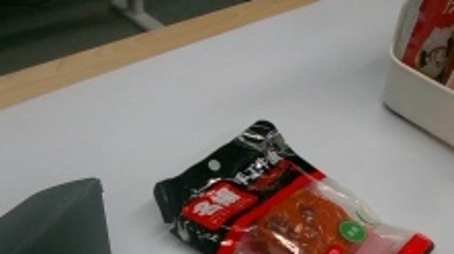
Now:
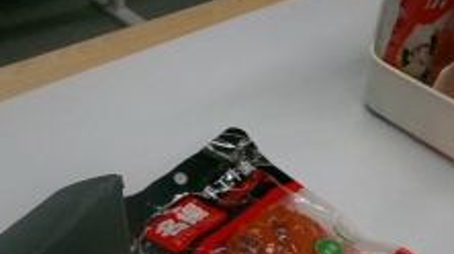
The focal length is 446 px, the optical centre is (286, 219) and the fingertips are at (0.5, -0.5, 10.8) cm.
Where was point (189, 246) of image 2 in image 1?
[223, 225]
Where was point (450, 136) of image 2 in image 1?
out of view
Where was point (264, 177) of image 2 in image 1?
[290, 166]
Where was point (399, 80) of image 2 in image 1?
[417, 81]
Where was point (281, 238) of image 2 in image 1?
[308, 220]
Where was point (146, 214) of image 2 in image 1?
[183, 195]
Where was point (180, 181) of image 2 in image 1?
[214, 167]
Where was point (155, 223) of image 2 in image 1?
[192, 204]
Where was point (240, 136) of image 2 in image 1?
[268, 128]
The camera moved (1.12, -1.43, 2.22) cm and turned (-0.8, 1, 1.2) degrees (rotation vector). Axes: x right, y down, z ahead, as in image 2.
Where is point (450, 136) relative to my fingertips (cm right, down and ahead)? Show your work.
Same point in image 1: out of view, so can't triangulate
Depth ≈ 33.1 cm
Right of the camera = (x - centre x) * depth / focal length = (450 - 286) * 33.1 / 446 = 12.2 cm
Down from the camera = (y - centre y) * depth / focal length = (136 - 219) * 33.1 / 446 = -6.2 cm
From the fingertips = (right, down, depth) - fingertips = (12.2, -6.2, 33.1) - (0.5, -0.5, 10.8) = (11.7, -5.7, 22.3) cm
Between the fingers? no
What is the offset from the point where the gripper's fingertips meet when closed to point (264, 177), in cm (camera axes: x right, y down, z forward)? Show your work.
Same point in image 1: (290, 166)
Lens distortion: small
Corrected for the turn = (290, 166) rotated by (0.8, -1, -1.2) degrees = (281, 160)
Shift in x = 281 - 264 = 17 px
Pixels from centre = 281 - 286 = -5 px
Depth = (focal length * move right - pixels from centre * move ahead) / shift = (446 * 1.12 - (-5) * 2.22) / 17 = (499.52 - (-11.1)) / 17 = 510.62 / 17 = 30.0 cm
Right of the camera = (x - centre x) * depth / focal length = (264 - 286) * 30.0 / 446 = -1.5 cm
Down from the camera = (y - centre y) * depth / focal length = (177 - 219) * 30.0 / 446 = -2.8 cm
From the fingertips = (right, down, depth) - fingertips = (-1.5, -2.8, 30.0) - (0.5, -0.5, 10.8) = (-2.0, -2.3, 19.2) cm
Between the fingers? no
